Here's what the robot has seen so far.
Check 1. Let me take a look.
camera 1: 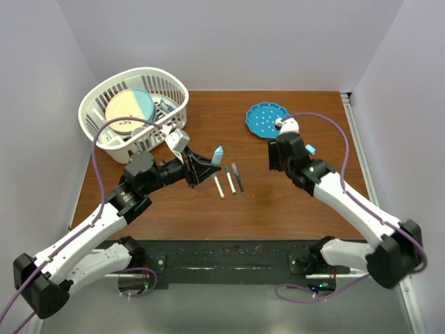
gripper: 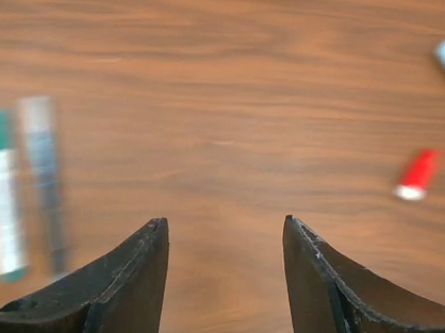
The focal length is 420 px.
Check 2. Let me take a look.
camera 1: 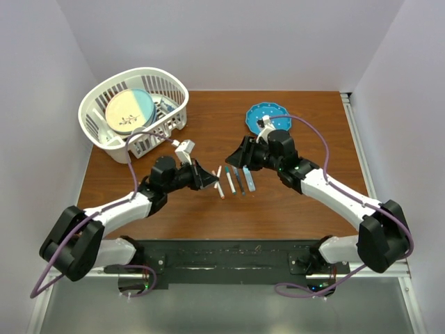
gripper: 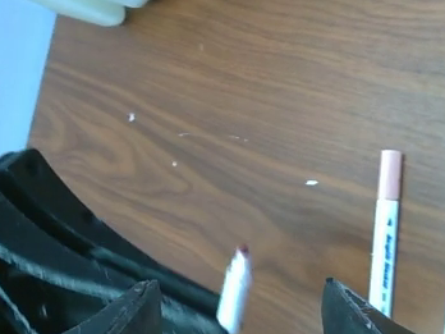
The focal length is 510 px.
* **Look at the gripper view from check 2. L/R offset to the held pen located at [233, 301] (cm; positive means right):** -0.3
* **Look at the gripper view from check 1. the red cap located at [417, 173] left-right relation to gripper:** right
